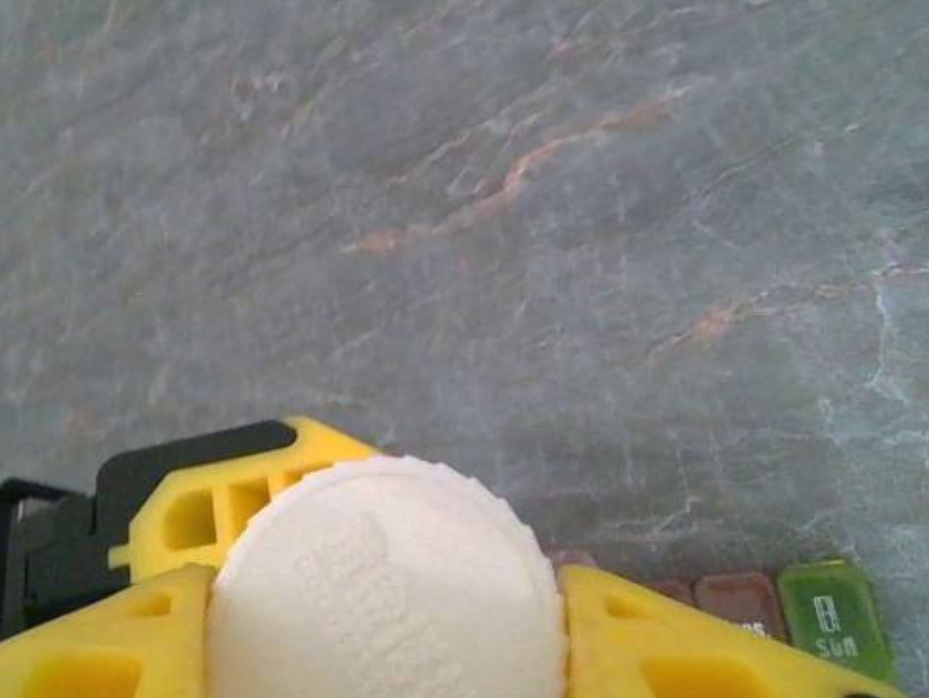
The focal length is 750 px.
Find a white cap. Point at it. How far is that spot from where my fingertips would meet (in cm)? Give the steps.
Where the fingertips would meet: pixel (396, 613), depth ~ 9.3 cm
White cap: pixel (388, 626), depth ~ 8.2 cm
Forward = object depth - fingertip depth = 8.2 - 9.3 = -1.1 cm
Right of the fingertips ~ -0.1 cm
Down from the fingertips ~ -0.3 cm
Distance = sqrt(forward**2 + right**2 + down**2) = sqrt((-1.1)**2 + (-0.1)**2 + (-0.3)**2) = 1.1 cm
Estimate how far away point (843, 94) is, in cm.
29.8
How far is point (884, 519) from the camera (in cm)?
27.4
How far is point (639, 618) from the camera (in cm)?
7.8
